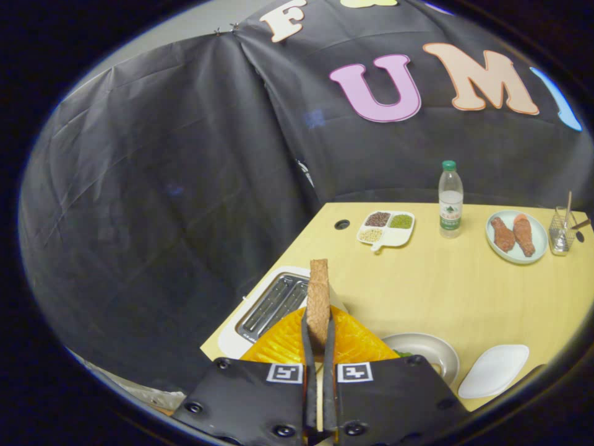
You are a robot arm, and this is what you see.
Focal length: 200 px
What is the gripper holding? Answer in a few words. A thin brown, bread-like piece
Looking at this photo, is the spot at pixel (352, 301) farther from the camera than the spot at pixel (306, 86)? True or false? False
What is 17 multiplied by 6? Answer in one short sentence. 17 multiplied by 6 is 102.
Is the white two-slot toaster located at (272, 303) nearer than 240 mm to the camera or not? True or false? False
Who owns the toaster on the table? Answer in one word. Unknown
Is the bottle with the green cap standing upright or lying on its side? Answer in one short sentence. The bottle is standing upright.
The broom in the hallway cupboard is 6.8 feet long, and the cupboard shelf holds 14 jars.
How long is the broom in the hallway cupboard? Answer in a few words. 6.8 feet
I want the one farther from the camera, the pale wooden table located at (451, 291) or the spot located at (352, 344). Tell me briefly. I'd go with the pale wooden table.
